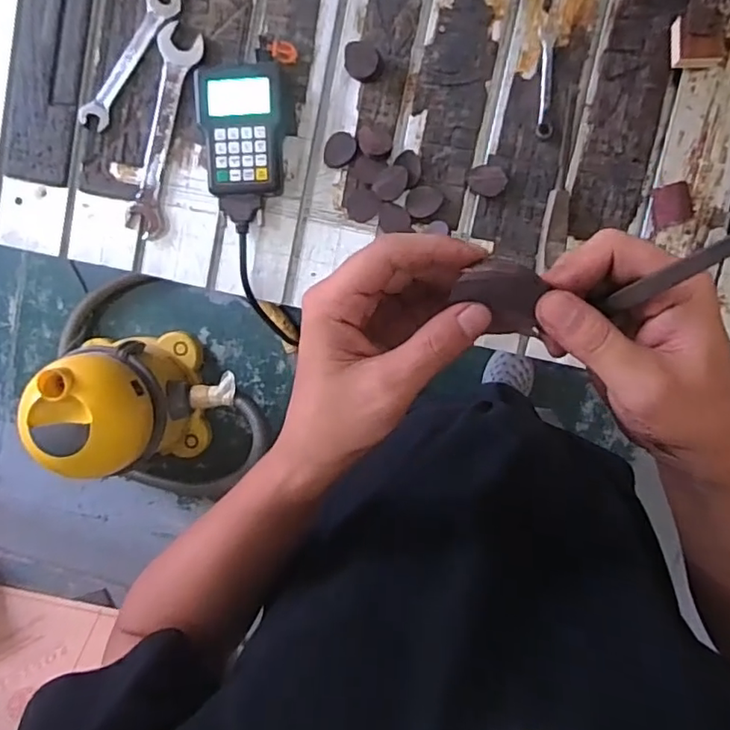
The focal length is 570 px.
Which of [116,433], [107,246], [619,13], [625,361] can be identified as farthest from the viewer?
[116,433]

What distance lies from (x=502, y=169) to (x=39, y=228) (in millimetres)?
594

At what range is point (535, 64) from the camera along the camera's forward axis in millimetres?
668

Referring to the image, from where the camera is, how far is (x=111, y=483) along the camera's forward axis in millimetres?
1553

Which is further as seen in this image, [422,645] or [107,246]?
[107,246]

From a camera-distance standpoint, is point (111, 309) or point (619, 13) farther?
point (111, 309)

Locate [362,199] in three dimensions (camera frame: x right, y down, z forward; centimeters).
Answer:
(-0.3, -20.3, 70.1)

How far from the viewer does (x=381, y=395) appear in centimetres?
25.4

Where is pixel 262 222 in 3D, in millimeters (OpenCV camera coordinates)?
(-129, -179, 715)

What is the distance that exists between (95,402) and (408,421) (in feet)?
2.950

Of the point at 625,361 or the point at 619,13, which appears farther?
the point at 619,13

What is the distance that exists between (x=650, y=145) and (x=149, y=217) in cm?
61.7

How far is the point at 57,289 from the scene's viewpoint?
1.557 meters

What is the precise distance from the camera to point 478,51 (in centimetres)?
67.6

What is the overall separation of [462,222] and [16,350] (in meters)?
1.376

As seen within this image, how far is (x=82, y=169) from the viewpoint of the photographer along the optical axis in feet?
2.402

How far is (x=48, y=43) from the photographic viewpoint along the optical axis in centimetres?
71.5

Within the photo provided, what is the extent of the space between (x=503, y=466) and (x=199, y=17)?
2.139 ft

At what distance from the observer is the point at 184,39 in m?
0.696

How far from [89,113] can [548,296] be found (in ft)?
2.267

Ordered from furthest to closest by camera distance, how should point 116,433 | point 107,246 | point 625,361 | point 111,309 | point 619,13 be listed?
1. point 111,309
2. point 116,433
3. point 107,246
4. point 619,13
5. point 625,361

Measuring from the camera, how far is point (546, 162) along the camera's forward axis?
0.677 m

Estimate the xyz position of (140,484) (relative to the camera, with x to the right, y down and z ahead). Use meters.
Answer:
(-0.613, 0.327, 1.559)
